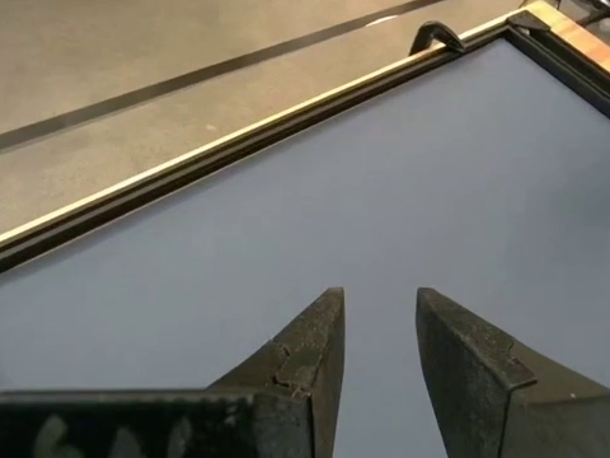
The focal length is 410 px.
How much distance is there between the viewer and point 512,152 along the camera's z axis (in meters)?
0.555

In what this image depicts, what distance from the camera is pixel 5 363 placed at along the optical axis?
1.258ft

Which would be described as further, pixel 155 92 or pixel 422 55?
pixel 155 92

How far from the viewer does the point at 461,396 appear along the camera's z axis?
0.240 ft

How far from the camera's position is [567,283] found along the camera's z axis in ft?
1.482

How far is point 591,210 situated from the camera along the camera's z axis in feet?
1.673

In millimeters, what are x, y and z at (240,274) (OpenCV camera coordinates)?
(-65, 47, 437)

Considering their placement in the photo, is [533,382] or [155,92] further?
[155,92]

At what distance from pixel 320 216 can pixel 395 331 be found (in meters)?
0.154

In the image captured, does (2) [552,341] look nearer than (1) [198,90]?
Yes

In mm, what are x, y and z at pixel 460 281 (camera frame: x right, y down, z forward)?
(174, 59, 445)

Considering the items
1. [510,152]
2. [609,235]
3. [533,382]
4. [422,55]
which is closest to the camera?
[533,382]

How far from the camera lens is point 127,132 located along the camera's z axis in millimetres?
1662

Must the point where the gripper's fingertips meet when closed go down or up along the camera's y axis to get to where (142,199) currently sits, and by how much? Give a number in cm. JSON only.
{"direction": "up", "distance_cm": 5.3}

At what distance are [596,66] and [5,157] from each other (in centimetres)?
180.7

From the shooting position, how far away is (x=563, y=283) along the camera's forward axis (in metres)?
0.452

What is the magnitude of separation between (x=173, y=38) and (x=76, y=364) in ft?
6.278

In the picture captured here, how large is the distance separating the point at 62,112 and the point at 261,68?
82.6 cm

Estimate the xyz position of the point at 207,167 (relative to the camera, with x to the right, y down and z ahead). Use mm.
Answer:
(-112, -72, 493)

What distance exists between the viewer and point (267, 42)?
79.33 inches

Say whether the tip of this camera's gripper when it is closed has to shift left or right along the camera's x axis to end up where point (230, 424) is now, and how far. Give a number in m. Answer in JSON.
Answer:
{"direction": "left", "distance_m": 0.027}

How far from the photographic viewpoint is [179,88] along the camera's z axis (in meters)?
1.808

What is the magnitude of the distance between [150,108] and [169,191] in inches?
55.65

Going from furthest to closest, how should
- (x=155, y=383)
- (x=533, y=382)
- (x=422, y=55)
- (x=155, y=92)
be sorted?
(x=155, y=92) → (x=422, y=55) → (x=155, y=383) → (x=533, y=382)

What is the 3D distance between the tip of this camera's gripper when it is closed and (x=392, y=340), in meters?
0.321

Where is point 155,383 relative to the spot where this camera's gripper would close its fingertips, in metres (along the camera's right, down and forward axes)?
(-0.153, 0.118, 0.271)

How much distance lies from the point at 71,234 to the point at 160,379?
0.592 ft
